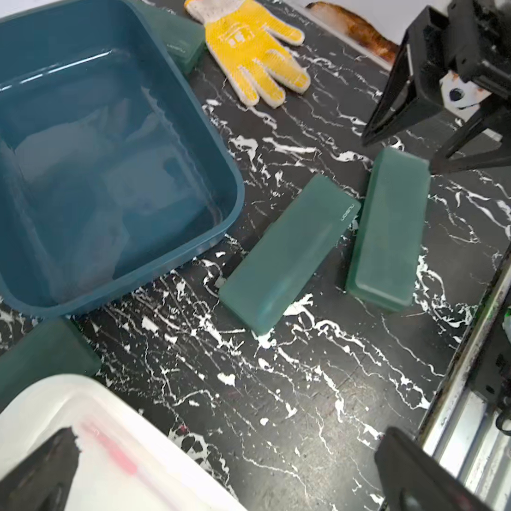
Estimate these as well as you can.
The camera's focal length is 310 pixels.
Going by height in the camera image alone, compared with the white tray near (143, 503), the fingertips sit higher.
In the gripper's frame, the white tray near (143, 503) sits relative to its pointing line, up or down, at 21.0 centimetres down.
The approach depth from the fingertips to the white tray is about 9.5 centimetres.
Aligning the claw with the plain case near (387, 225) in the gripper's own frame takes 18.8 centimetres right and 3.5 centimetres down.
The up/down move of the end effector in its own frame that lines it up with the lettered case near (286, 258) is 6.0 centimetres down.
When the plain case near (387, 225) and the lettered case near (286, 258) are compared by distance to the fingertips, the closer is the lettered case.
